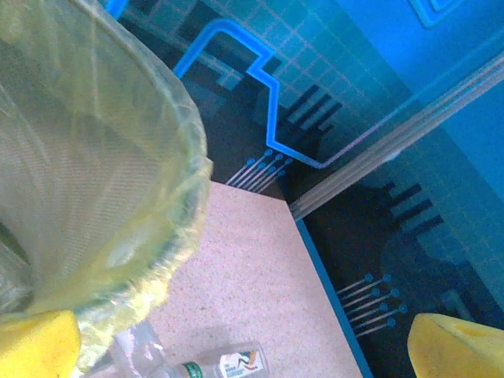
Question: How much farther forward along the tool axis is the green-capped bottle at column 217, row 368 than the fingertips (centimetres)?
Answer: Looks like 21.1 cm.

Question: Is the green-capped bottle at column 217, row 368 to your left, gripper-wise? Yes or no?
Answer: yes

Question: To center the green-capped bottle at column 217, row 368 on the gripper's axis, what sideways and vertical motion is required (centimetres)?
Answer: It's 3.2 cm left and 29.8 cm down.

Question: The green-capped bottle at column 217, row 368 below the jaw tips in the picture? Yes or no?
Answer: Yes.

